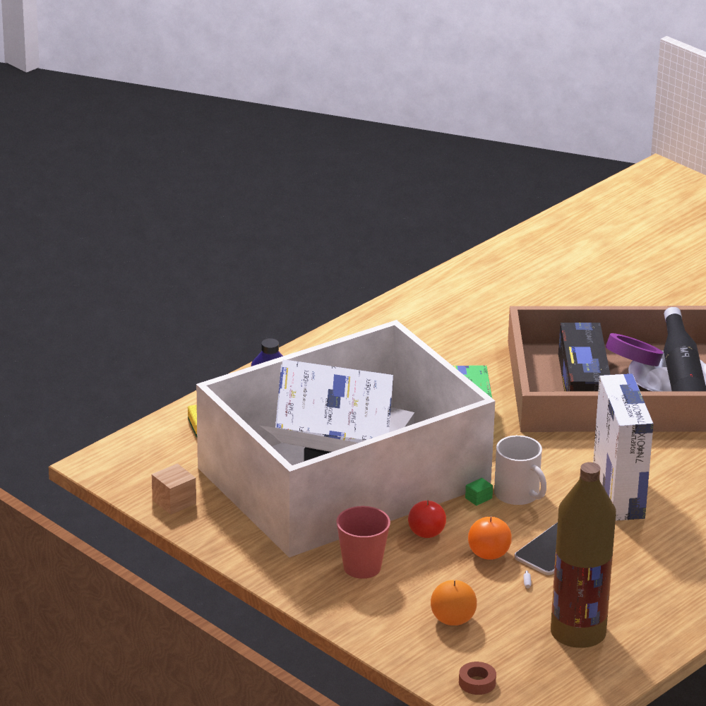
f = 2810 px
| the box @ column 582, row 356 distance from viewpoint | 4.98m |
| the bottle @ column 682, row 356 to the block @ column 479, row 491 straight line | 0.51m |
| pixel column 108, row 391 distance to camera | 6.23m |
